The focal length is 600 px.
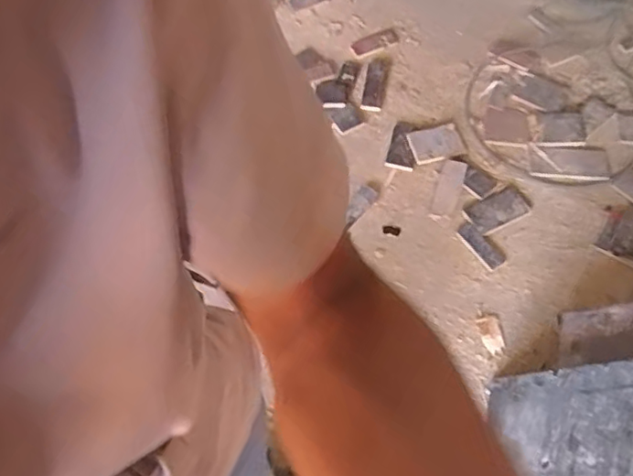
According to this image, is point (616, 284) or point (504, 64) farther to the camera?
point (504, 64)

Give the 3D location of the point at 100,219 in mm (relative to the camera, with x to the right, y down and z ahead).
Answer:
(-73, -6, 201)

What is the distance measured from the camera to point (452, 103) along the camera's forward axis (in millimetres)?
1984

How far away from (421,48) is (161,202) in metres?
2.08

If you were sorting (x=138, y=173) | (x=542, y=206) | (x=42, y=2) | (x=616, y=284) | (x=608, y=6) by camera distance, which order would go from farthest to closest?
(x=608, y=6) → (x=542, y=206) → (x=616, y=284) → (x=138, y=173) → (x=42, y=2)

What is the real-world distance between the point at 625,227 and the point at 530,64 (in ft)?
2.24

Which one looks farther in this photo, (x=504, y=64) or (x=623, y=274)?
(x=504, y=64)

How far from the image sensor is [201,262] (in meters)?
0.23

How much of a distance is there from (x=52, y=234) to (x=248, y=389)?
36.8cm

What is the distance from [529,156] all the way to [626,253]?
0.41 m

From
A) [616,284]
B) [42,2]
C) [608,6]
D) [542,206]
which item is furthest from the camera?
[608,6]

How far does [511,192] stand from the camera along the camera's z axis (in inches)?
70.71

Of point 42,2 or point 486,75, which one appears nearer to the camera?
point 42,2

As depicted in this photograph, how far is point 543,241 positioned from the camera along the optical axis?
1.72 meters

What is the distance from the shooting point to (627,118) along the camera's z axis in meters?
1.93

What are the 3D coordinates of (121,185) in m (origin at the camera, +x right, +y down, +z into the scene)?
(-0.064, -0.017, 0.195)

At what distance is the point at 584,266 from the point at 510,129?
0.53 meters

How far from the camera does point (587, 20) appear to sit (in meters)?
2.17

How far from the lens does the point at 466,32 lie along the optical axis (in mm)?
2102

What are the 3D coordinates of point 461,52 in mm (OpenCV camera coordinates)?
(508, -649, 2093)

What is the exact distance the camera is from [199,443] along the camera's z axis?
48.3cm

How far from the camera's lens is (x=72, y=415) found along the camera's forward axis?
0.863ft

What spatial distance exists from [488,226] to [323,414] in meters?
1.62
